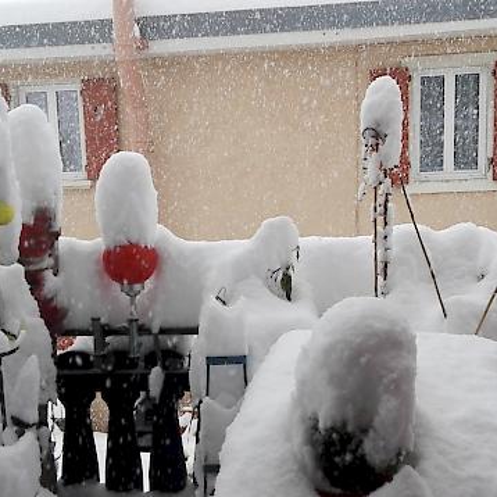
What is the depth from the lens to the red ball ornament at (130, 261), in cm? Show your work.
Edges: (101, 264), (158, 264)
Actual span across the view ≈ 21.5 cm
Span in the image = 158 − 101 = 57 px
Focal length ≈ 730 px
Distance from the camera = focal length × actual span ÷ span in the image = 730 × 21.5 ÷ 57 = 275.4 cm
